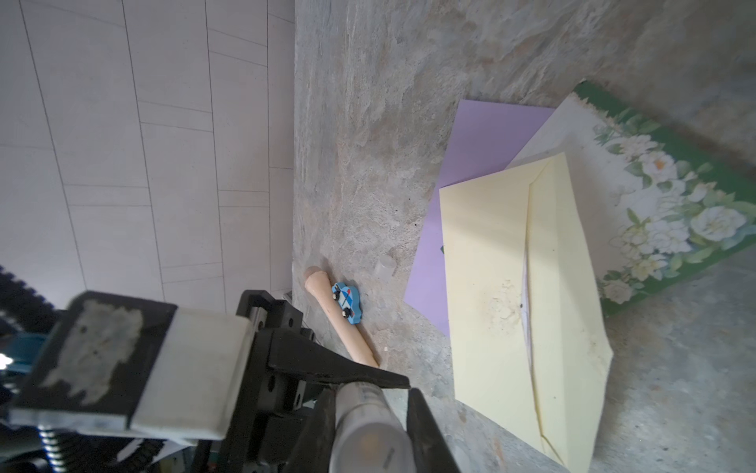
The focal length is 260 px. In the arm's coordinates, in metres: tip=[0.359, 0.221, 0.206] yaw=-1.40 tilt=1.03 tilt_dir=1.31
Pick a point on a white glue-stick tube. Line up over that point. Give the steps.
White glue-stick tube: at (368, 430)
Where the gripper would land: (563, 315)
Error right in the image: about 0.015 m (measured in the arm's xy plane; from this camera angle, the point appears left of the landing spot)
Error up in the image: about 0.004 m
Image right, in the arm's axes = (cos(yaw), sin(yaw)) = (cos(-1.40), sin(-1.40)) = (0.170, -0.985)
Image up, in the arm's axes = (-sin(yaw), cos(yaw)) = (0.985, 0.170)
Move = error right * image right + error up * image up = 0.015 * (0.170, -0.985) + 0.004 * (0.985, 0.170) = (0.006, -0.014) m
Goal = tip + move = (0.359, 0.221) + (0.006, -0.014) = (0.365, 0.207) m
Distance to move = sqrt(0.006^2 + (-0.014)^2) = 0.015 m
Lined up to begin with (within 0.02 m)? 0.015 < 0.02, so yes
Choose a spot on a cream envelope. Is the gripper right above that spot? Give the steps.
Cream envelope: at (511, 306)
Where the gripper would land: (563, 315)
Error right in the image: about -0.039 m
Error up in the image: about -0.003 m
Image right, in the arm's axes = (cos(yaw), sin(yaw)) = (cos(-1.40), sin(-1.40)) = (0.170, -0.985)
Image up, in the arm's axes = (-sin(yaw), cos(yaw)) = (0.985, 0.170)
Move = error right * image right + error up * image up = -0.039 * (0.170, -0.985) + (-0.003) * (0.985, 0.170) = (-0.010, 0.038) m
Goal = tip + move = (0.359, 0.221) + (-0.010, 0.038) = (0.349, 0.259) m
Distance to move = sqrt((-0.010)^2 + 0.038^2) = 0.039 m
Lined up (within 0.02 m)? 0.039 >= 0.02, so no
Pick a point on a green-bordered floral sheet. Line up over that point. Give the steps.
Green-bordered floral sheet: at (655, 184)
Where the gripper would land: (563, 315)
Error right in the image: about 0.039 m
Error up in the image: about 0.083 m
Image right, in the arm's axes = (cos(yaw), sin(yaw)) = (cos(-1.40), sin(-1.40)) = (0.170, -0.985)
Image up, in the arm's axes = (-sin(yaw), cos(yaw)) = (0.985, 0.170)
Move = error right * image right + error up * image up = 0.039 * (0.170, -0.985) + 0.083 * (0.985, 0.170) = (0.088, -0.024) m
Goal = tip + move = (0.359, 0.221) + (0.088, -0.024) = (0.447, 0.197) m
Distance to move = sqrt(0.088^2 + (-0.024)^2) = 0.091 m
Lined up to begin with (within 0.02 m)? 0.091 >= 0.02, so no
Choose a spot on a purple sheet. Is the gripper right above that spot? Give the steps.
Purple sheet: at (482, 164)
Where the gripper would land: (563, 315)
Error right in the image: about -0.071 m
Error up in the image: about 0.114 m
Image right, in the arm's axes = (cos(yaw), sin(yaw)) = (cos(-1.40), sin(-1.40)) = (0.170, -0.985)
Image up, in the arm's axes = (-sin(yaw), cos(yaw)) = (0.985, 0.170)
Move = error right * image right + error up * image up = -0.071 * (0.170, -0.985) + 0.114 * (0.985, 0.170) = (0.100, 0.089) m
Goal = tip + move = (0.359, 0.221) + (0.100, 0.089) = (0.459, 0.310) m
Distance to move = sqrt(0.100^2 + 0.089^2) = 0.134 m
Lined up (within 0.02 m)? 0.134 >= 0.02, so no
